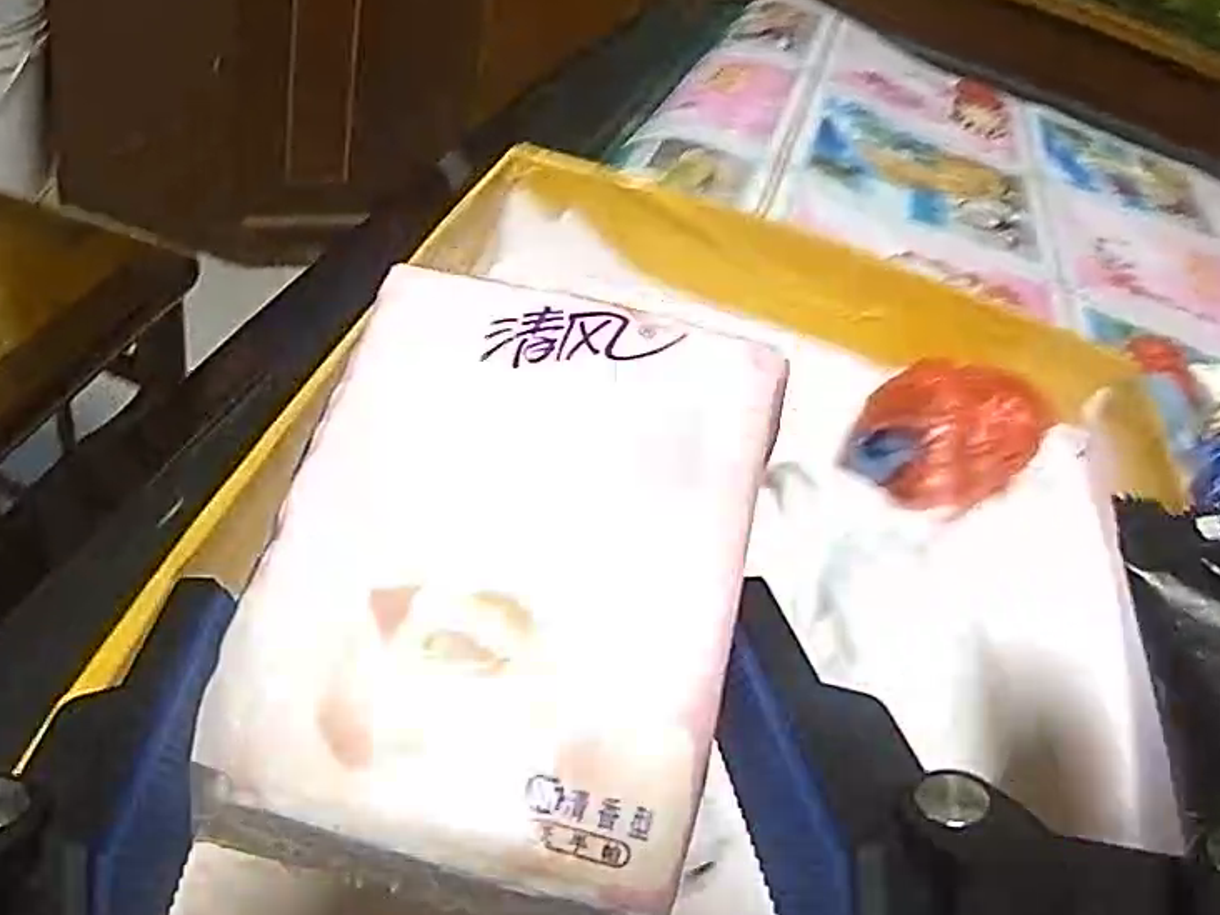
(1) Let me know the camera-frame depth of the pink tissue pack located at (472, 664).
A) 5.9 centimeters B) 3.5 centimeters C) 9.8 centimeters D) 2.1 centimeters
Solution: C
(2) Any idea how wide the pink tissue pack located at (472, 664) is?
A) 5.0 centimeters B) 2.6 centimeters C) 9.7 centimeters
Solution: A
